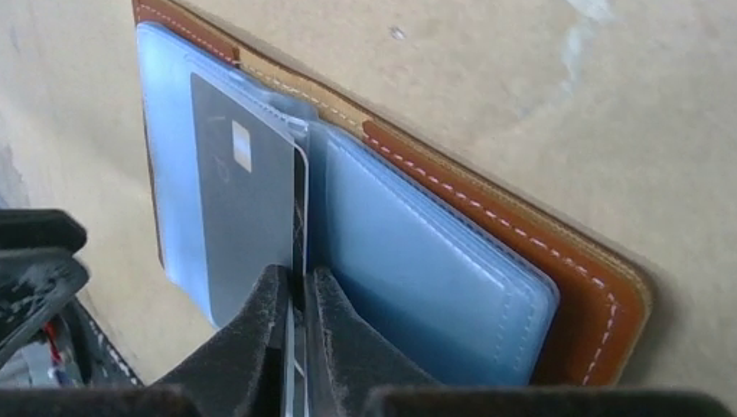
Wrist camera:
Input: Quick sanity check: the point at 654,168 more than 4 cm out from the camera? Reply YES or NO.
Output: YES.
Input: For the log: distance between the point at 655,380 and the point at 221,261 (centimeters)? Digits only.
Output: 12.0
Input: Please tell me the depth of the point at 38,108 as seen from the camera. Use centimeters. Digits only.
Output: 32.9
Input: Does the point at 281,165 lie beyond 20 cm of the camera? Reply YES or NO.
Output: NO.
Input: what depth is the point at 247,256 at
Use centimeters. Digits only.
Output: 16.5
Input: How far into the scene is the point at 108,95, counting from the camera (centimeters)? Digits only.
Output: 23.6
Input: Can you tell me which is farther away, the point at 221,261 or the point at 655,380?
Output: point at 221,261
